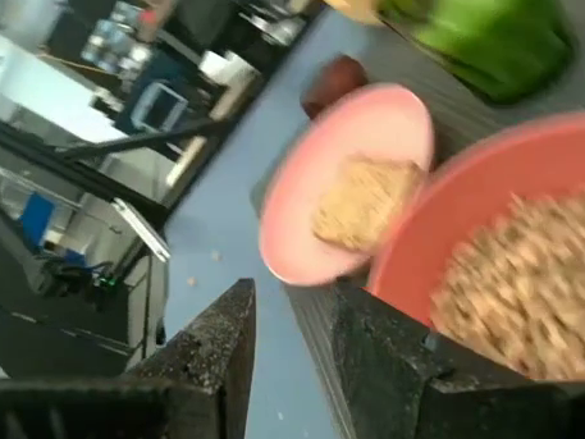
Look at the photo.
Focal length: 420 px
Point (210, 339) is at a depth of 0.069 m.
The distance from the camera to point (195, 31) is 0.652 m.
The real-world distance between point (475, 140) and point (416, 164) is approximately 0.044 m.
Looking at point (475, 140) and point (488, 282), the one further back is point (475, 140).
Point (400, 138) lies at roughly 0.366 m from the camera.
Point (351, 76) sits 0.433 m from the camera.
The distance from point (351, 76) to point (488, 282) is 0.289 m.
The photo places point (416, 164) at a depth of 0.330 m.
